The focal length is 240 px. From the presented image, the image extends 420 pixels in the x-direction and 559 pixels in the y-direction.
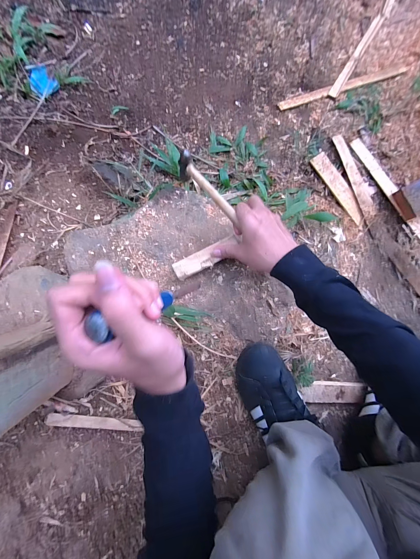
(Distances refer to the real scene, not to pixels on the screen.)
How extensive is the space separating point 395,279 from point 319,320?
0.498 m

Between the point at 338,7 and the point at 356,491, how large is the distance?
1.261 m

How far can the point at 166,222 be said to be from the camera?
44.5cm

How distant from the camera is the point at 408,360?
0.256m

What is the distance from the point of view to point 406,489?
1.128 feet

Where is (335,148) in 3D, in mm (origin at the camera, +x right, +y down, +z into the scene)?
(347, -361, 674)

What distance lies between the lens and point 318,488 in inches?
9.75

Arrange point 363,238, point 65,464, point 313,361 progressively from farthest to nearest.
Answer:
point 363,238 → point 313,361 → point 65,464

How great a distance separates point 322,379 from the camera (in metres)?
0.528

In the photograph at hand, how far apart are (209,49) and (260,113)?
0.844 ft

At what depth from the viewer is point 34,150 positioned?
56.9 centimetres

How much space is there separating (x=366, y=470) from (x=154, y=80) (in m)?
0.998

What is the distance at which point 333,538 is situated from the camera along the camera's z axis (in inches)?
7.03

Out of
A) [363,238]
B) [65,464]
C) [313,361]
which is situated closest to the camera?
[65,464]

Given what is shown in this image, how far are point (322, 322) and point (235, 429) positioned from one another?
334 millimetres

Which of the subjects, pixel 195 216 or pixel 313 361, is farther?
pixel 313 361

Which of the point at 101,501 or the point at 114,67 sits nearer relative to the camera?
the point at 101,501

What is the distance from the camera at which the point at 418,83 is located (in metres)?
0.715

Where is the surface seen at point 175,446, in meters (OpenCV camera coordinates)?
(-0.039, 0.188, 0.274)

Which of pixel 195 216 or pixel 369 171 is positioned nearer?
pixel 195 216

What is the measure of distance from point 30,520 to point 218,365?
0.387 meters

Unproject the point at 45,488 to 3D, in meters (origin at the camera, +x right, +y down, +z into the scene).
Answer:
(-0.272, 0.346, 0.405)

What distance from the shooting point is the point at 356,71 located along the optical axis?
0.738m
